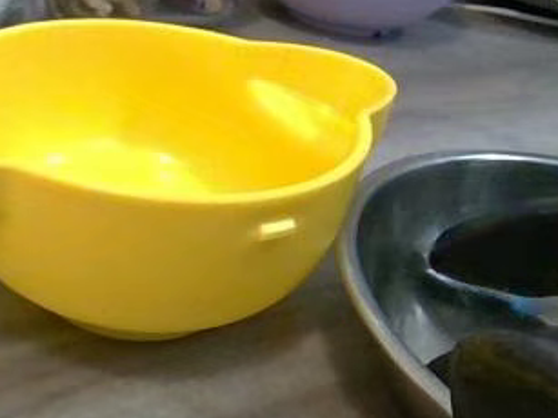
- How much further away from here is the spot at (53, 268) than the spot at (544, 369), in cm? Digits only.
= 6.6
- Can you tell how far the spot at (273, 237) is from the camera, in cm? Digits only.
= 15.4
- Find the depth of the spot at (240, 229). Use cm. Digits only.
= 15.0
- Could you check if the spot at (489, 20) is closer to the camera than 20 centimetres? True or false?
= False
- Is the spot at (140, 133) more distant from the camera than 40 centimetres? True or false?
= False
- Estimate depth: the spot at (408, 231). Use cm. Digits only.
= 21.8
